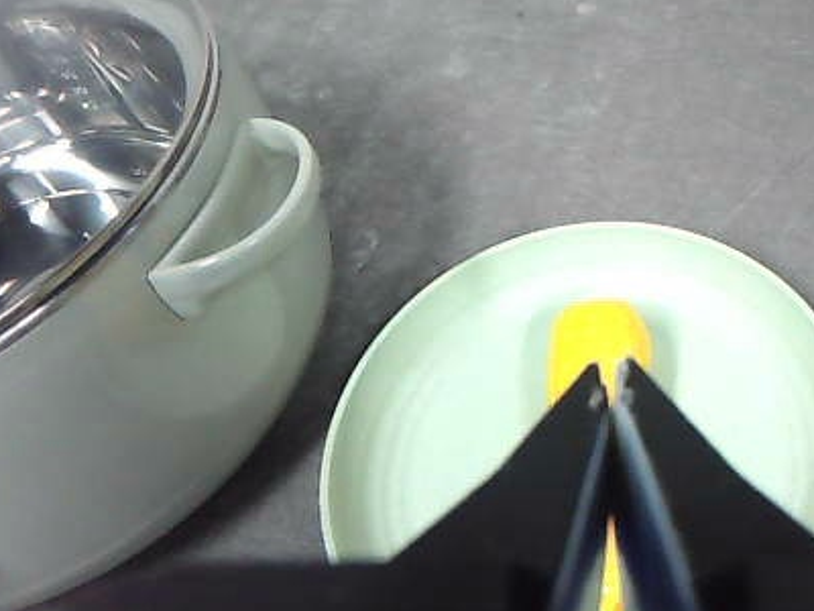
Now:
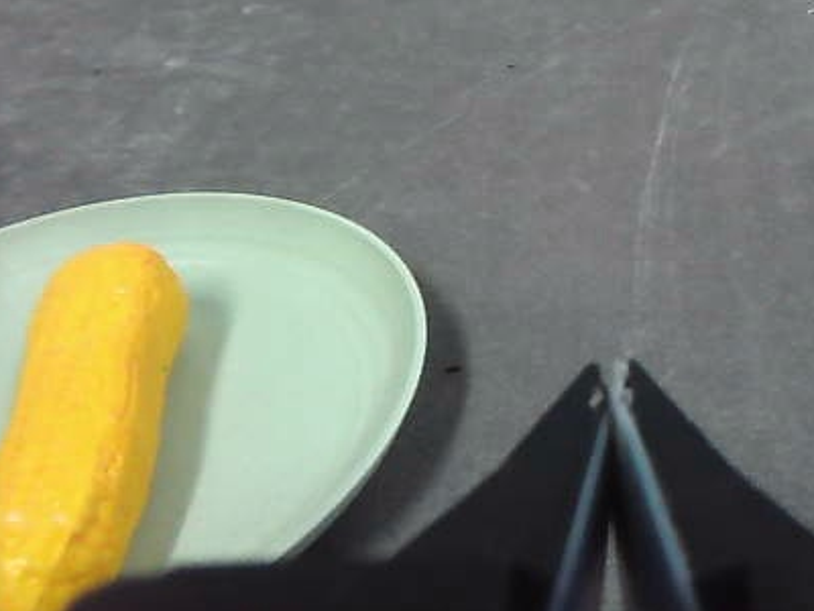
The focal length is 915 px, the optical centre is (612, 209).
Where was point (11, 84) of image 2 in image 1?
[452, 26]
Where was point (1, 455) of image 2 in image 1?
hidden
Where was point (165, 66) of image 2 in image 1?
[578, 12]
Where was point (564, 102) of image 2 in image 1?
out of view
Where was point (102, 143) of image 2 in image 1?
[540, 113]
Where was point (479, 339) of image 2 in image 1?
out of view
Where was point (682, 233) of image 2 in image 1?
out of view
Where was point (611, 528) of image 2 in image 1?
on the gripper
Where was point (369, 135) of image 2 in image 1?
[772, 126]
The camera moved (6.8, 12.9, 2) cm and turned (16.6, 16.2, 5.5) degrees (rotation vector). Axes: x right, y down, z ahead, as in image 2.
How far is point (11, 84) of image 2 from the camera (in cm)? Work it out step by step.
In image 1: (452, 26)
Lens distortion: small
Without the rotation = (452, 26) rotated by (-16.6, -16.2, -5.5) degrees = (161, 321)
Parallax in y = 321 - 84 = 237 px
Pixels from centre = 321 - 209 = 112 px
Depth = (focal length × move down - pixels from centre × move ahead) / parallax = (915 × 12.9 - 112 × 2) / 237 = (11803.5 - 224) / 237 = 11579.5 / 237 = 48.9 cm
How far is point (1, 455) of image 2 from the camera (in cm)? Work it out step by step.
In image 1: hidden, so can't triangulate
Estimated depth ≈ 23.3 cm
